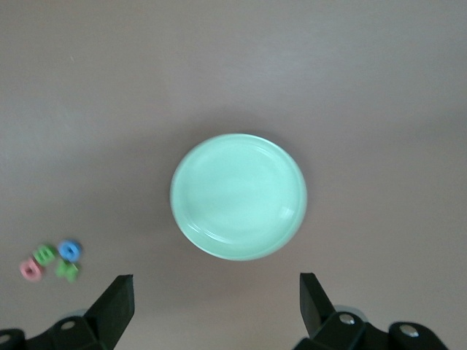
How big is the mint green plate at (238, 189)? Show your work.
True size ≈ 20.3 cm
Edge pixels: (171, 197), (306, 197)
Size in pixels = 306 - 171 = 135 px
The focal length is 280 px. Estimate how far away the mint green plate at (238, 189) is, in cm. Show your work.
Depth = focal length × true size / size in pixels = 280 × 20.3 / 135 = 42.1 cm
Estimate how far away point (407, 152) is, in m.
0.42
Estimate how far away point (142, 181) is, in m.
0.44
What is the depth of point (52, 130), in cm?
42.4
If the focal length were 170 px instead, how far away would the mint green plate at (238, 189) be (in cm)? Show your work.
Depth = focal length × true size / size in pixels = 170 × 20.3 / 135 = 25.6 cm
